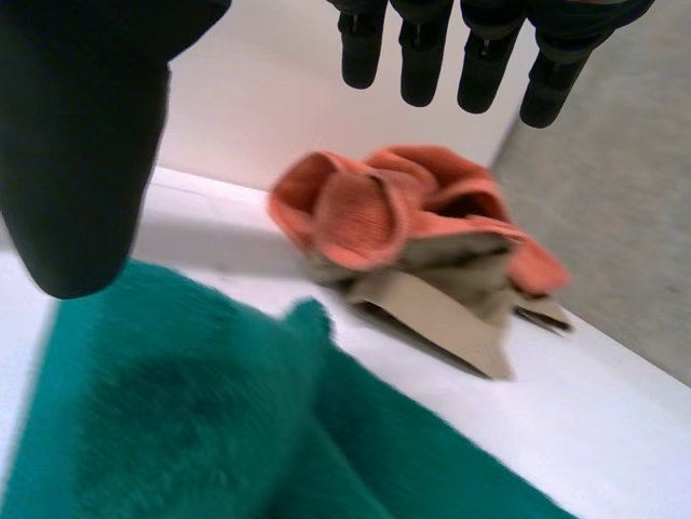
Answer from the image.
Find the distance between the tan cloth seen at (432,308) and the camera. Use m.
The tan cloth seen at (432,308) sits about 0.322 m away.
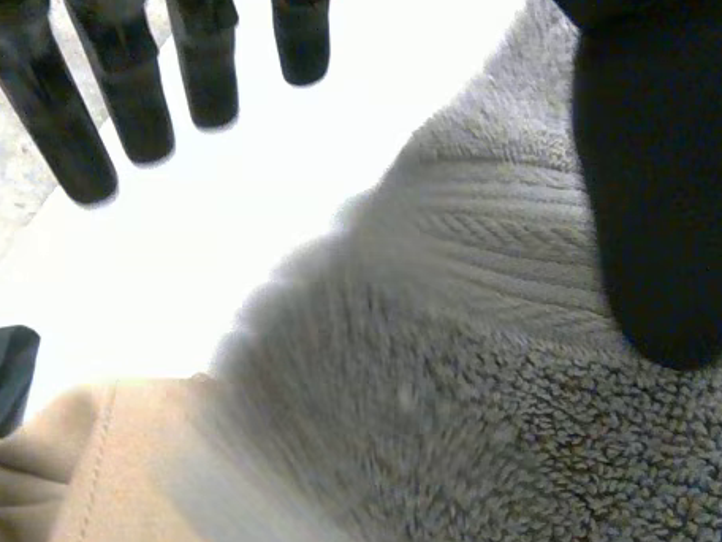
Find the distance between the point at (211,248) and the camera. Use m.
The point at (211,248) sits about 0.268 m away.
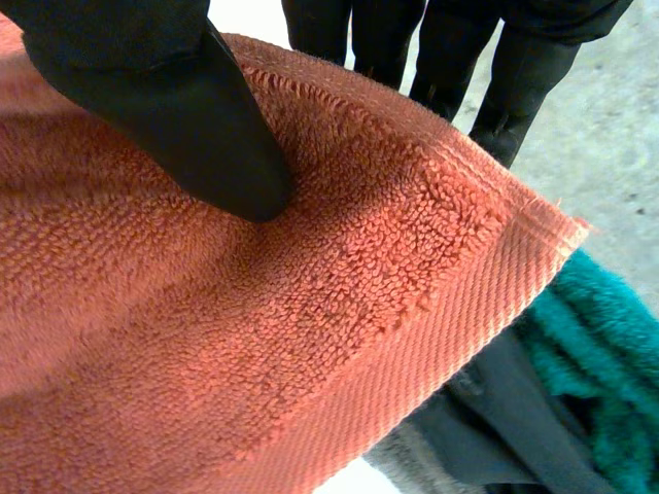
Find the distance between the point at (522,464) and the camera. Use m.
The point at (522,464) sits about 0.174 m away.
